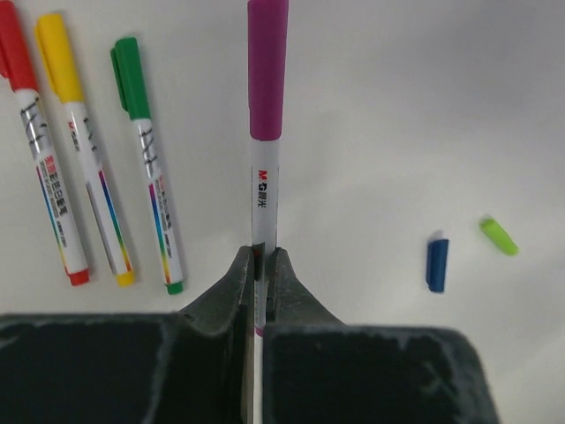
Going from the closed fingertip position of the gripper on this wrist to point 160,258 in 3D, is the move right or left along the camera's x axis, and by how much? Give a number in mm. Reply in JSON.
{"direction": "left", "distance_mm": 70}

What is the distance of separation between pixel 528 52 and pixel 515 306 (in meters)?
0.219

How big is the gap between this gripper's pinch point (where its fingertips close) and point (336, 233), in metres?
0.097

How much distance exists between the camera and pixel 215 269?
0.213 m

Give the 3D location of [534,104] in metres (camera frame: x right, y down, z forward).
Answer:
(0.217, -0.094, 0.294)

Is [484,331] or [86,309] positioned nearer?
[86,309]

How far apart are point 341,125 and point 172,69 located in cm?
11.1

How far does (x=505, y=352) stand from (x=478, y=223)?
12.5 centimetres

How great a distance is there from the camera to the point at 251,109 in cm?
11.1

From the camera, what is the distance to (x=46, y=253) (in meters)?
0.181

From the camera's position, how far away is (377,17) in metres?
0.236

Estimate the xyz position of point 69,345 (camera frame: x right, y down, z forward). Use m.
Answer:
(-0.020, 0.012, 0.033)

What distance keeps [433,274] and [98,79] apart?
0.258 m

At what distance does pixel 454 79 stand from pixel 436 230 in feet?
0.381

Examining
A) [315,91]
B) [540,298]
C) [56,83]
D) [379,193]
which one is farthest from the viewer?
[540,298]

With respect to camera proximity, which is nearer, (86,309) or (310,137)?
(86,309)

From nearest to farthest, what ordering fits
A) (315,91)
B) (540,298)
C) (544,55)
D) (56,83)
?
(56,83)
(315,91)
(544,55)
(540,298)

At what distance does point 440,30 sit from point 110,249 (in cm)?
27.0

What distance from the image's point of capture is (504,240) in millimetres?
284

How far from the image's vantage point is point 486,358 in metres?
0.300

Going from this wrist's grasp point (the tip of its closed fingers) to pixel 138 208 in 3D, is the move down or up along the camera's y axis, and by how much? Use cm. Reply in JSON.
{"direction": "up", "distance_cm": 2.2}

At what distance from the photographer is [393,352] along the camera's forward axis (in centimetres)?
3.2

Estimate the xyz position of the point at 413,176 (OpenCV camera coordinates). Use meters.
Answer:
(0.098, -0.028, 0.257)

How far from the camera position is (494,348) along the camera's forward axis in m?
0.302

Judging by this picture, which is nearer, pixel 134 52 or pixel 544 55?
pixel 134 52

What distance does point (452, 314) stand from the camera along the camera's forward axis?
0.925 ft

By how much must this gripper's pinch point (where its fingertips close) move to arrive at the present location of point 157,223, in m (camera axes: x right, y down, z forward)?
(-0.070, -0.014, 0.042)
